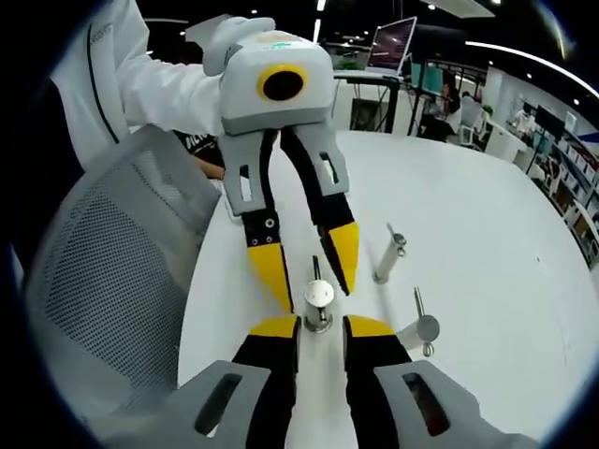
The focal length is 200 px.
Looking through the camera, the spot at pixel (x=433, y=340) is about 92 millimeters away.
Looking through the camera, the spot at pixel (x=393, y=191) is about 303 millimeters away.
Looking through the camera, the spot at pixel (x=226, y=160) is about 119 millimeters away.
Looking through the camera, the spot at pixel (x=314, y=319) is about 138 millimeters away.
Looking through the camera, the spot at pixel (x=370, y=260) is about 213 millimeters away.
